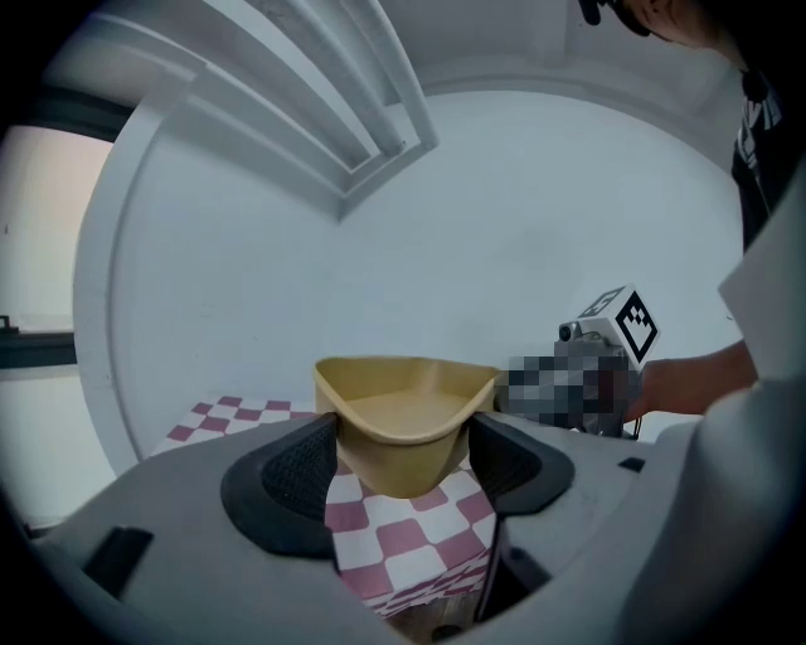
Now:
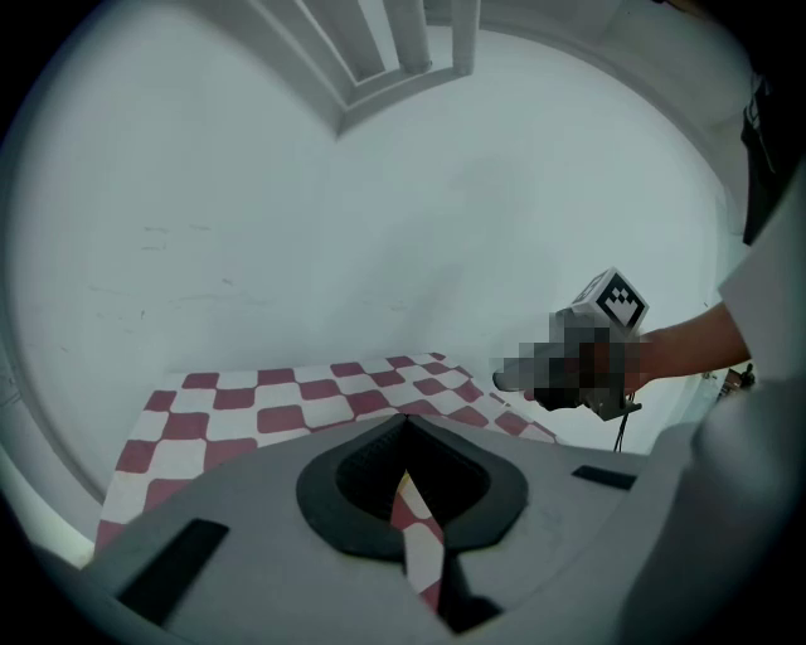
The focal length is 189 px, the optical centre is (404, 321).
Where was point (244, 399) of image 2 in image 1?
[254, 416]
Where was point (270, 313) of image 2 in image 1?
[286, 360]
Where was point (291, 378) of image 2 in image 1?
[287, 408]
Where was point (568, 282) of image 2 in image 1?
[538, 330]
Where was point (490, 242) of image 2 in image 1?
[455, 301]
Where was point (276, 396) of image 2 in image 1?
[274, 417]
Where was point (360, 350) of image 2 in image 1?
hidden
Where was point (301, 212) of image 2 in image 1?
[311, 285]
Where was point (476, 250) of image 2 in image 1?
[443, 309]
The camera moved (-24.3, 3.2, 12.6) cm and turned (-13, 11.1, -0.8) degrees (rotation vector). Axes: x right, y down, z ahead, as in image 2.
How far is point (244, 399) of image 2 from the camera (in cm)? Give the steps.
In image 1: (254, 416)
Lens distortion: too large to triangulate
Depth by eye ≈ 29.2 cm
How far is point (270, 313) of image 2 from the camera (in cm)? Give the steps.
In image 1: (286, 360)
Lens distortion: too large to triangulate
Depth by eye ≈ 59.2 cm
